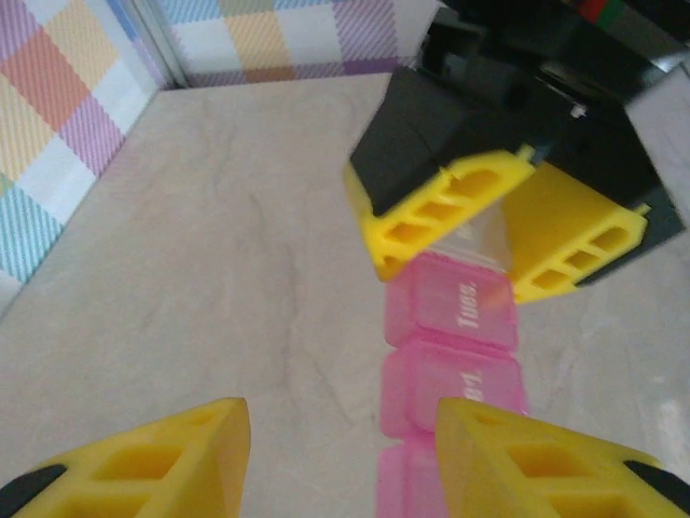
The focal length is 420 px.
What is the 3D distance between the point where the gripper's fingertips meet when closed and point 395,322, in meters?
0.047

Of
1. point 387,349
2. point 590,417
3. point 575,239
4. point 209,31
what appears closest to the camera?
point 575,239

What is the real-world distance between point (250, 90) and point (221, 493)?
0.659m

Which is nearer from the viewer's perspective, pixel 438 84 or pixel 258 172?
pixel 438 84

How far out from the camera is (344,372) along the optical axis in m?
0.355

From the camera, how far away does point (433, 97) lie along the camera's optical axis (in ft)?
0.364

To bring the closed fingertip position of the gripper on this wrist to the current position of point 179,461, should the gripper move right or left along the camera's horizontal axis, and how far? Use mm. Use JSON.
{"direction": "left", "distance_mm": 25}

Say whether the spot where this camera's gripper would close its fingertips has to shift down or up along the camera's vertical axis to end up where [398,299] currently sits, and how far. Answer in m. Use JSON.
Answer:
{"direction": "up", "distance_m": 0.023}

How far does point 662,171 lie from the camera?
0.343ft

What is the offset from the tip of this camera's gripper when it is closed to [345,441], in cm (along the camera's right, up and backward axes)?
(0.4, -10.3, -22.9)

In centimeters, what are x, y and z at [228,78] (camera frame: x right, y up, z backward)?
(-19.4, 31.8, -73.7)

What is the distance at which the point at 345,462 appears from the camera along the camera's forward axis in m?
0.313

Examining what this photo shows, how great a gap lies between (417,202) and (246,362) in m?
0.303

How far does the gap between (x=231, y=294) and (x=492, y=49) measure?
36.7 cm

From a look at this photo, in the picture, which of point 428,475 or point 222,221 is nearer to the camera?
point 428,475

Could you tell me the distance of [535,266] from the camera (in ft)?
0.455

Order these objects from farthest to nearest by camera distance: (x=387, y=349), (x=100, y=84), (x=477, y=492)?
(x=100, y=84) → (x=387, y=349) → (x=477, y=492)

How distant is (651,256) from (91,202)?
637mm

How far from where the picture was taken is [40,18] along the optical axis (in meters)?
0.508

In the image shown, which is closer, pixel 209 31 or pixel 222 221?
pixel 222 221

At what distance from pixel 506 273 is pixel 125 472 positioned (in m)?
0.124

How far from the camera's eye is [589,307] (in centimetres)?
34.7

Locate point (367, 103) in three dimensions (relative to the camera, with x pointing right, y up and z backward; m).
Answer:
(0.038, 0.213, -0.572)

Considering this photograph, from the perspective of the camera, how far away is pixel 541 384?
319mm

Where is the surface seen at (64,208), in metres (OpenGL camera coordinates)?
(-0.355, 0.067, -0.542)

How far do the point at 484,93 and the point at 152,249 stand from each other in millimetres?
458

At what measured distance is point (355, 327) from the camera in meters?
0.378
